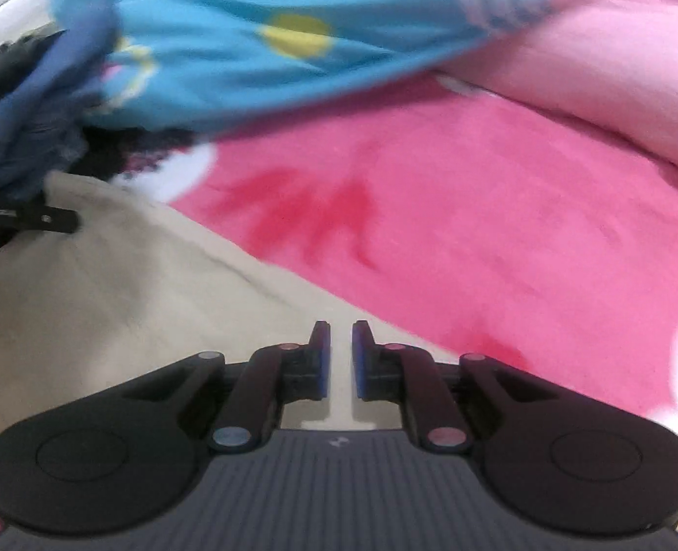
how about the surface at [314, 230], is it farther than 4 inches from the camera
Yep.
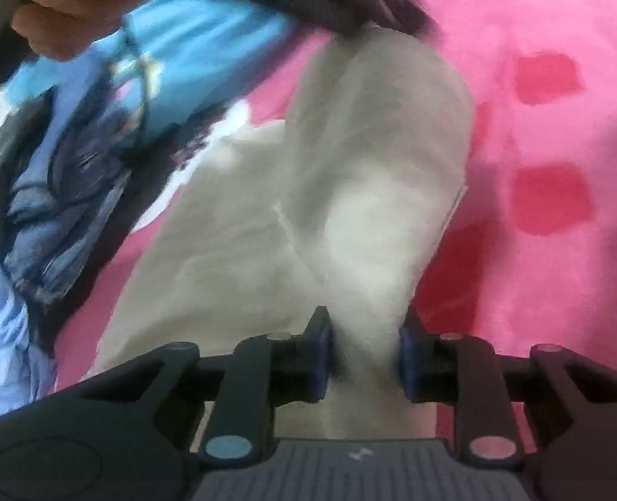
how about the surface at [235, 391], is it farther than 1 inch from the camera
Yep.
